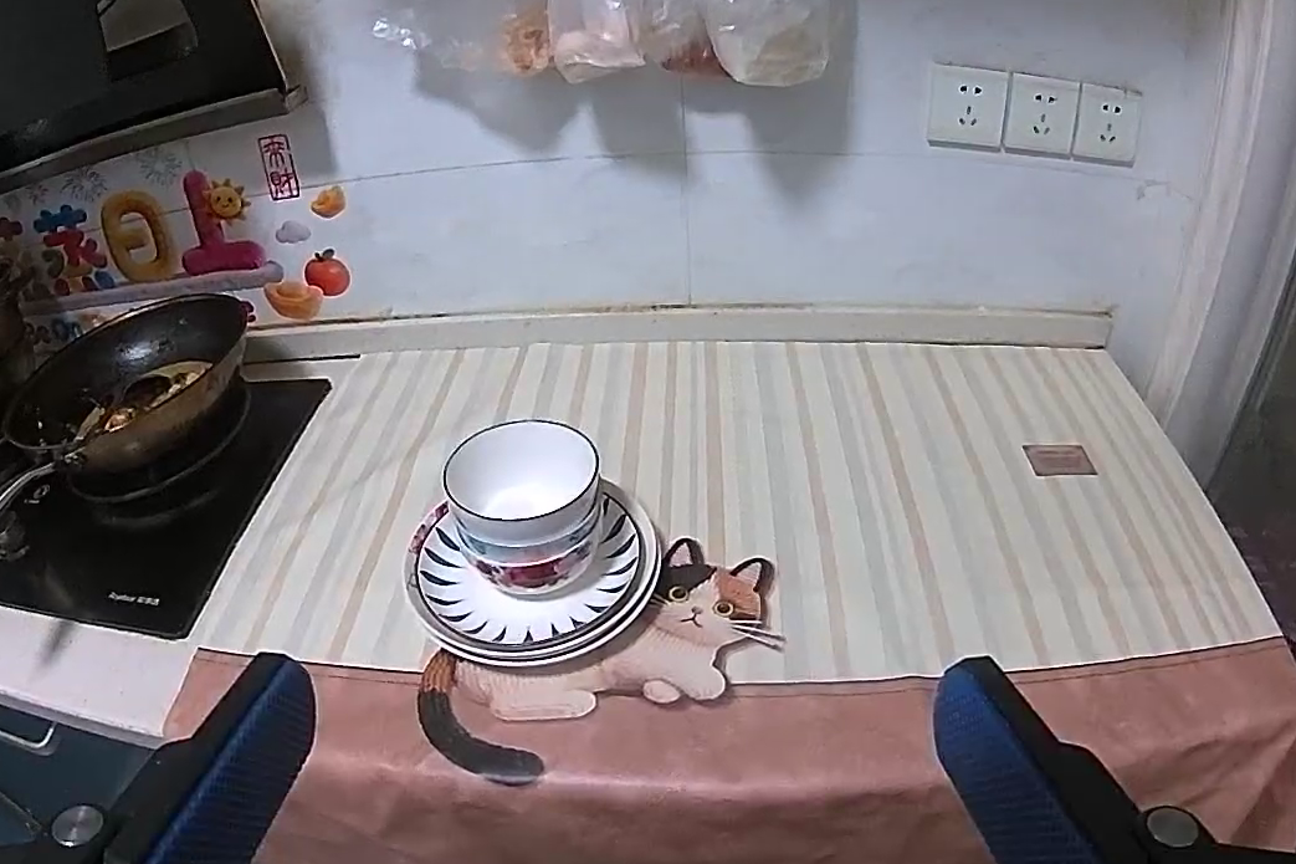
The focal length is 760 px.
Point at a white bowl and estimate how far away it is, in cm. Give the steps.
Position in the image: (518, 482)
Edge pixels: (442, 483), (598, 483)
Span in the image = 598 - 442 = 156 px
Real span ≈ 11.4 cm
Distance from the camera = focal length × real span / span in the image = 760 × 11.4 / 156 = 55.5 cm
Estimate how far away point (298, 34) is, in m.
0.688
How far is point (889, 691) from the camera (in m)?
0.512
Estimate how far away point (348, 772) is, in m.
0.495
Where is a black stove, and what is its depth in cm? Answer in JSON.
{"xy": [126, 551], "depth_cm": 67.0}
